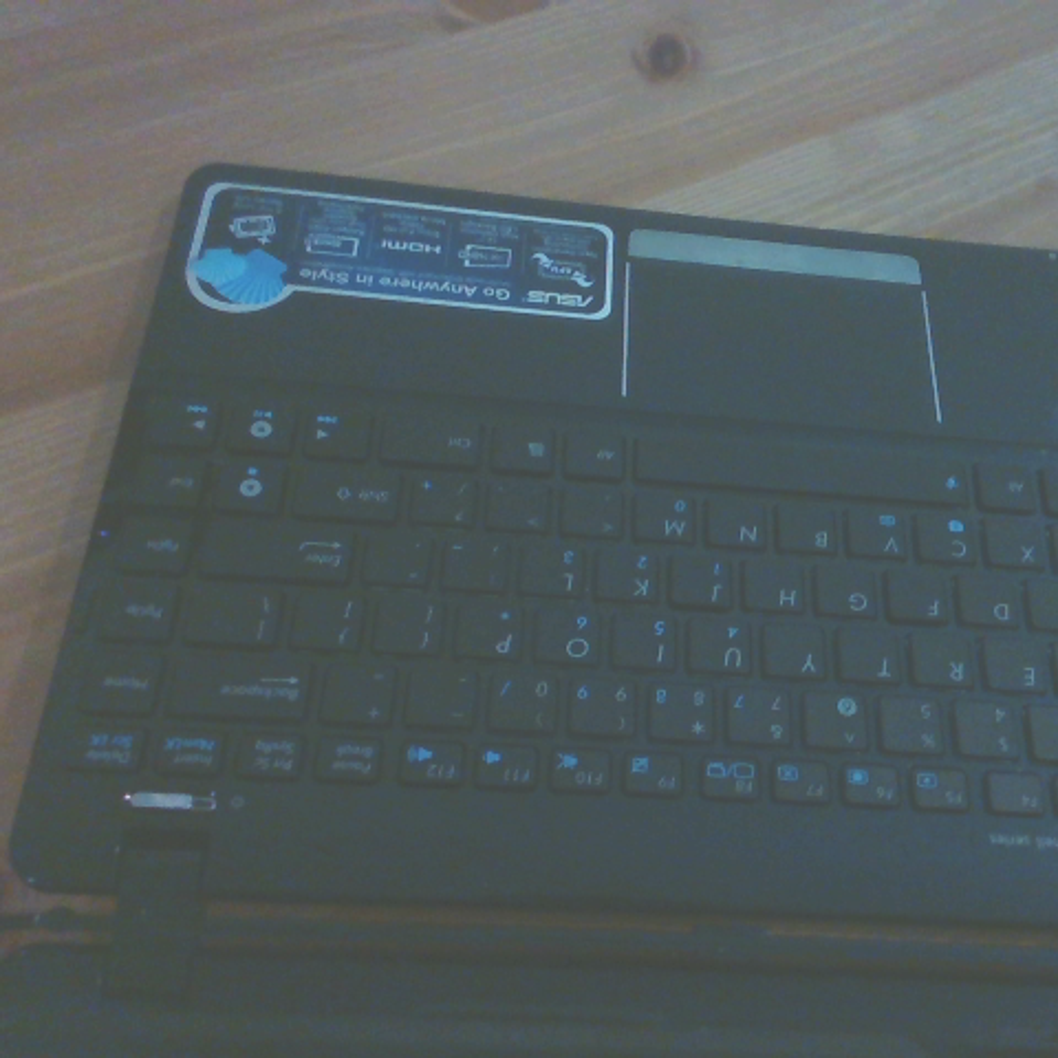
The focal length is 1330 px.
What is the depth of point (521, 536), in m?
0.332
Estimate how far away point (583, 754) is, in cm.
30.4
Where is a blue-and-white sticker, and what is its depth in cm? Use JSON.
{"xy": [267, 243], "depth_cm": 35.7}
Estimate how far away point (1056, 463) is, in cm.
36.5
